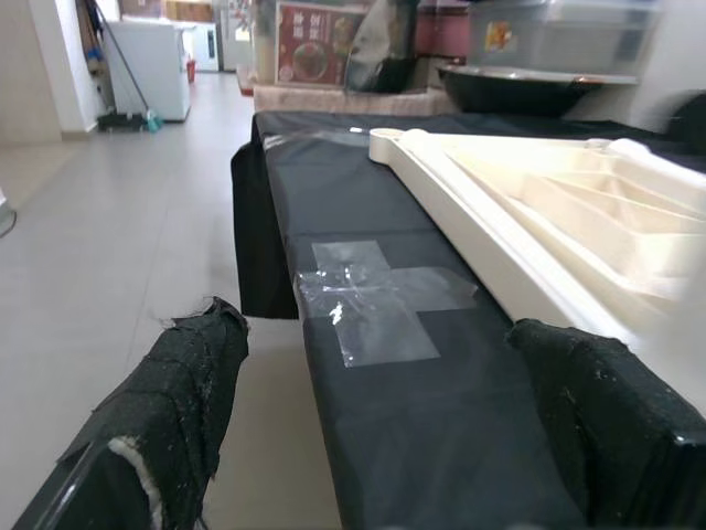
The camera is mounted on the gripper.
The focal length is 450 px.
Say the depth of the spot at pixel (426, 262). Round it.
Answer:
roughly 36 cm
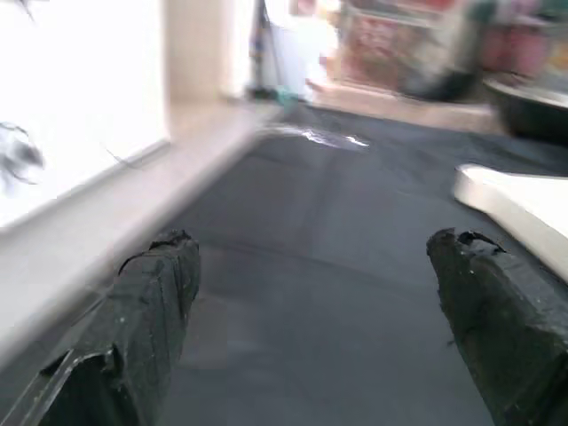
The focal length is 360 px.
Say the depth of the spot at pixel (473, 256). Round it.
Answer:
roughly 8 cm
